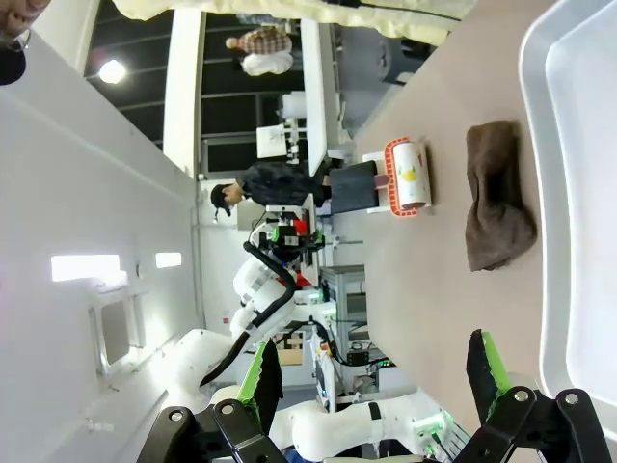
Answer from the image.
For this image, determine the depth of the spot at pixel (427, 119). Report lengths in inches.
21.3 inches from the camera.

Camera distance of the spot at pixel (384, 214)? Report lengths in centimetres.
Close to 80.8 centimetres.

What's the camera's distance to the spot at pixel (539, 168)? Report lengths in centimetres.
That's 26.6 centimetres.

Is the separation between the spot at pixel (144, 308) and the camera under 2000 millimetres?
No

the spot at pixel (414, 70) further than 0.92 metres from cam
Yes

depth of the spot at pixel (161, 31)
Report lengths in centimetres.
About 520.4 centimetres.

